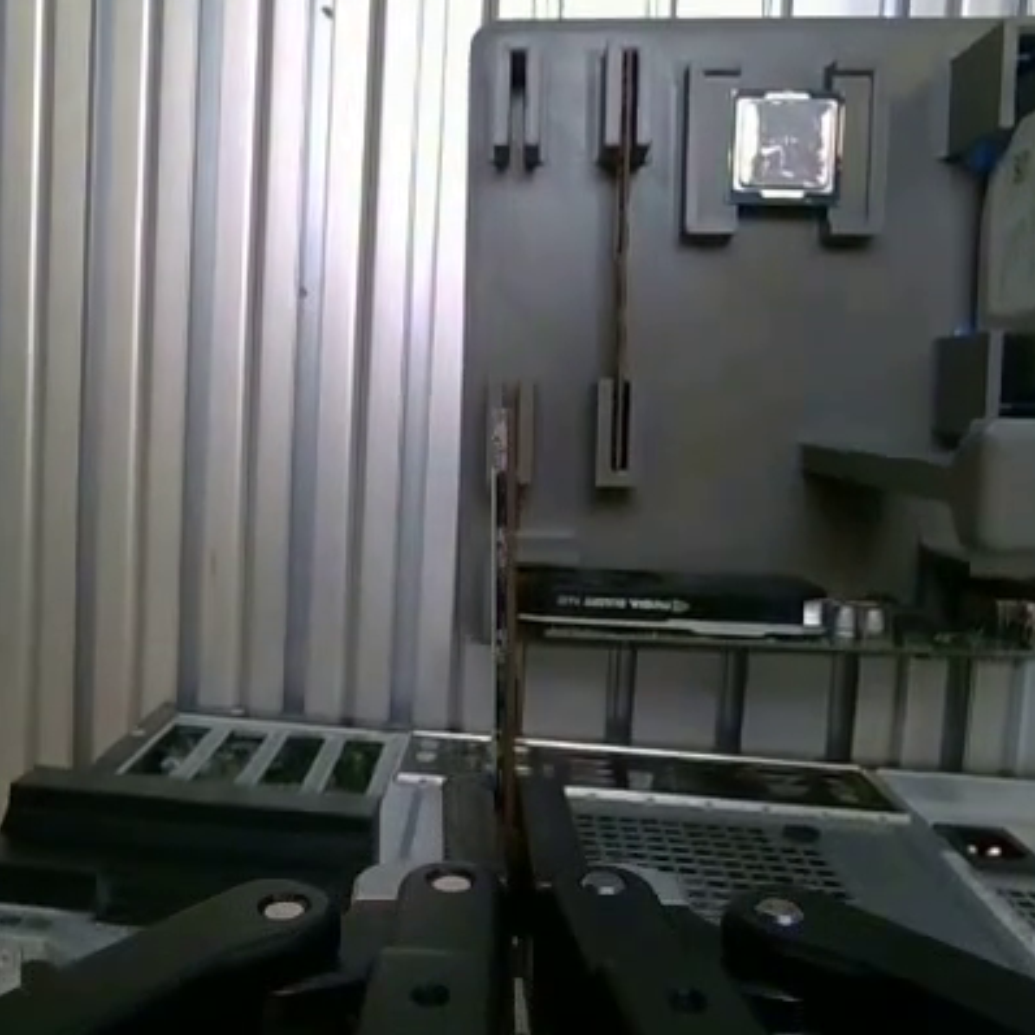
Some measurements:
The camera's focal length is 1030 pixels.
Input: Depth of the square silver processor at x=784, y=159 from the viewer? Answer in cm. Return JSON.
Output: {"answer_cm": 33.3}
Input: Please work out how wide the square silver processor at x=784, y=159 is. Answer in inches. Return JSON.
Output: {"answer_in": 1.3}
